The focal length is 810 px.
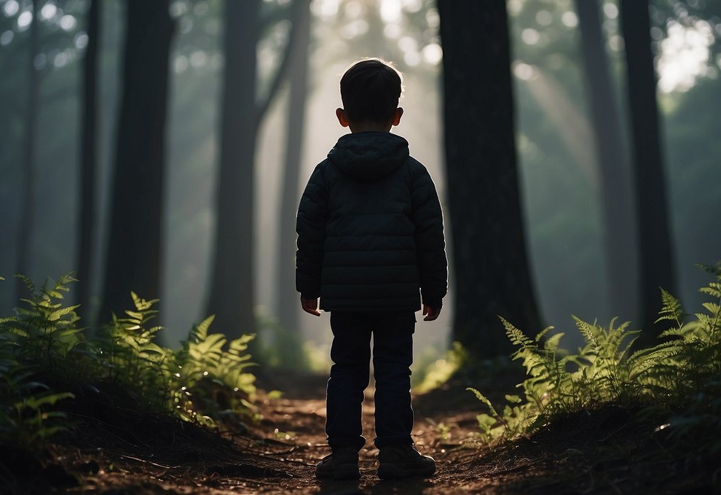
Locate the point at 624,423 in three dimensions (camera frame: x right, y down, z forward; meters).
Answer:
(1.30, 0.86, 4.06)

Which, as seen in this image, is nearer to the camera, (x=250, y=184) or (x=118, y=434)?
(x=118, y=434)

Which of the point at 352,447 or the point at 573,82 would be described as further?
the point at 573,82

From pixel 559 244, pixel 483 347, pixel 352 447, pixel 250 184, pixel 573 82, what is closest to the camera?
pixel 352 447

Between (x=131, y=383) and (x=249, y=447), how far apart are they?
85cm

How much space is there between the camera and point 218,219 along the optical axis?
52.5ft

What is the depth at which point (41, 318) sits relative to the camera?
4.69 meters

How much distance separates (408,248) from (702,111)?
32.6m

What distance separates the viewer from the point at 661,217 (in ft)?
34.3

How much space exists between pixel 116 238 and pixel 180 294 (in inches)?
1432

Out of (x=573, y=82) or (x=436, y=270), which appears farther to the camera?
(x=573, y=82)

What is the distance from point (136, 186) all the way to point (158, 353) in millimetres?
5866

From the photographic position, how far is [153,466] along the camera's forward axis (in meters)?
4.03

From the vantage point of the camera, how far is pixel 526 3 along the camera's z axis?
85.0 feet

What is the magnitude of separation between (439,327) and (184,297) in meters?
17.3

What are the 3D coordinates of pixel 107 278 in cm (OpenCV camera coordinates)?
(-329, 41, 1051)

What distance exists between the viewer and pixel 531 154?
132ft

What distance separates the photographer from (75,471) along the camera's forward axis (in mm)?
3523

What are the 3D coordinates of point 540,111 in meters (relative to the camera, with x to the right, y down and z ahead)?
(8.02, -6.06, 36.41)

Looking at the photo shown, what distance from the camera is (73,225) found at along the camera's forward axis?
125 ft

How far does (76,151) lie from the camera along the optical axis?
3764 cm

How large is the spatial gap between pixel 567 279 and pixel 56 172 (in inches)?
919

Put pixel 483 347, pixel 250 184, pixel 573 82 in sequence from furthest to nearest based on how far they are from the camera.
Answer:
pixel 573 82
pixel 250 184
pixel 483 347
